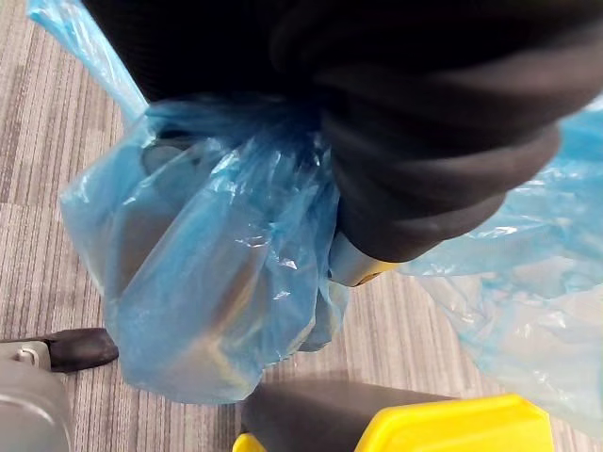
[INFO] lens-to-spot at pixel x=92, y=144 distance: 58.0 cm.
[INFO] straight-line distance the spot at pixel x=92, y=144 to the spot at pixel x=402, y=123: 71.9 cm.
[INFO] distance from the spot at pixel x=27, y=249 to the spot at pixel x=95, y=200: 60.2 cm.
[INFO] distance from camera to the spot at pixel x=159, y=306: 8.3 cm.
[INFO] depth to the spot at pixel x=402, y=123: 5.0 cm.
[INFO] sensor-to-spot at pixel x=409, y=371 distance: 85.2 cm.
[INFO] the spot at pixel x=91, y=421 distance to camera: 49.4 cm.
